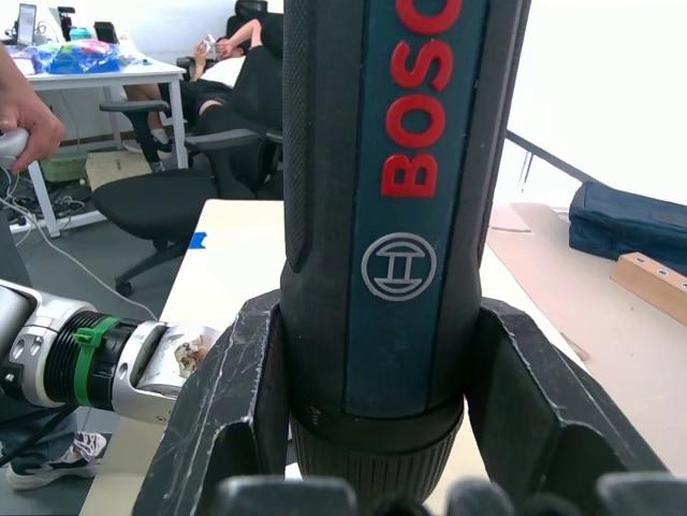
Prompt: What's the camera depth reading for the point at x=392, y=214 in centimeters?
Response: 6.2

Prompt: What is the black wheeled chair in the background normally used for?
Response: Sitting on at a desk

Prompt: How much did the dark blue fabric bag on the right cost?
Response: The photo doesn't show what the bag cost, so I can't tell.

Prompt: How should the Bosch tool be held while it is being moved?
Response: Firmly around its body, without dropping it

